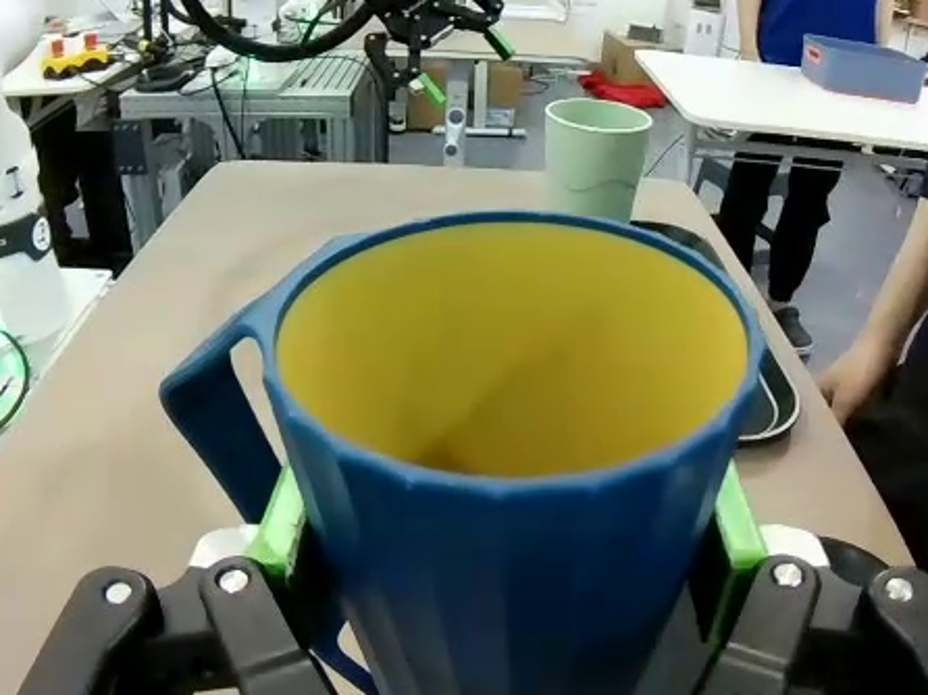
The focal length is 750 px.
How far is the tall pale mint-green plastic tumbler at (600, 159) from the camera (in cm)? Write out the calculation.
True span ~ 8.1 cm
Opposite edges: (546, 151), (644, 166)
Span in the image = sqrt((644 - 546)**2 + (166 - 151)**2) = 99 px
Depth = focal length * true span / span in the image = 750 * 8.1 / 99 = 61.4 cm
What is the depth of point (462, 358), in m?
0.145
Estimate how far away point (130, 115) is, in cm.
167.4
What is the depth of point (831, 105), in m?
1.416
